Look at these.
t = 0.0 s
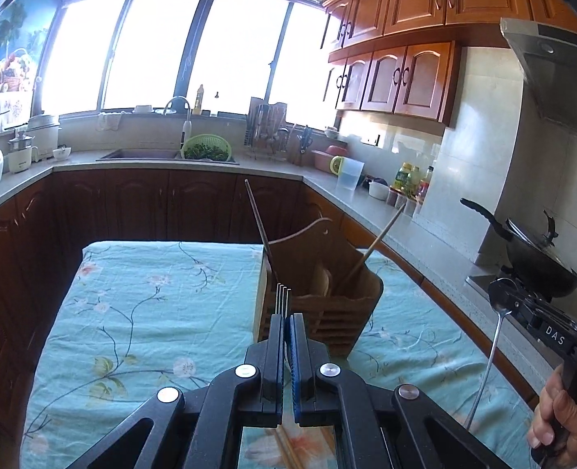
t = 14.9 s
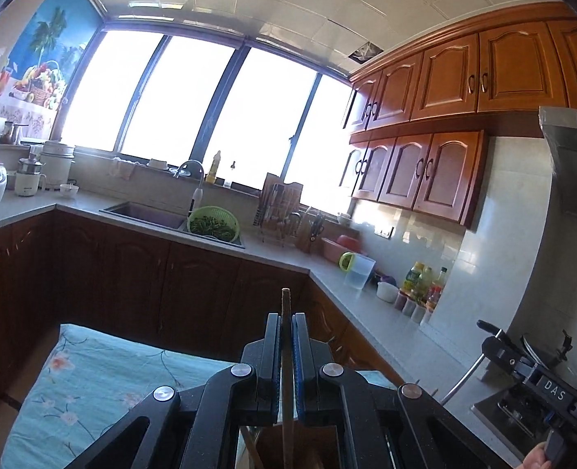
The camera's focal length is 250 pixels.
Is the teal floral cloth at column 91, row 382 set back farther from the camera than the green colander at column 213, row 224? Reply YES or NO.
NO.
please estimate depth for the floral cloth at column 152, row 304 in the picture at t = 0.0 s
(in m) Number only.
0.37
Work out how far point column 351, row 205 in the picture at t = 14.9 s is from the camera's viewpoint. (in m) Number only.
2.20
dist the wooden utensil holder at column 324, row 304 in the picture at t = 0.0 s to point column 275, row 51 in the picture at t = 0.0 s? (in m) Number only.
2.02
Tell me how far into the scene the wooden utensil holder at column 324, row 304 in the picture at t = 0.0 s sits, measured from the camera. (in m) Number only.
0.30
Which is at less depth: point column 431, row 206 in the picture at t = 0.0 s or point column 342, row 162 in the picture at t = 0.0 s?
point column 431, row 206 in the picture at t = 0.0 s
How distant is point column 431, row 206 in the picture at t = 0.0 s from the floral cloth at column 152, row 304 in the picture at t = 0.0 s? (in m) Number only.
1.10
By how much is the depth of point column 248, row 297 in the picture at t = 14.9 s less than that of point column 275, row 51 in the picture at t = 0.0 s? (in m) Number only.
0.33
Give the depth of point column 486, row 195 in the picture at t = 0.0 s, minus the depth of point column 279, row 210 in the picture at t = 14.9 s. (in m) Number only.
-1.01
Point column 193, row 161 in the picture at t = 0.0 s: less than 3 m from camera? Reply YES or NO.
YES.
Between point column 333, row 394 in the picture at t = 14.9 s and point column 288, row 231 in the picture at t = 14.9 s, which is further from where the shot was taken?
point column 288, row 231 in the picture at t = 14.9 s
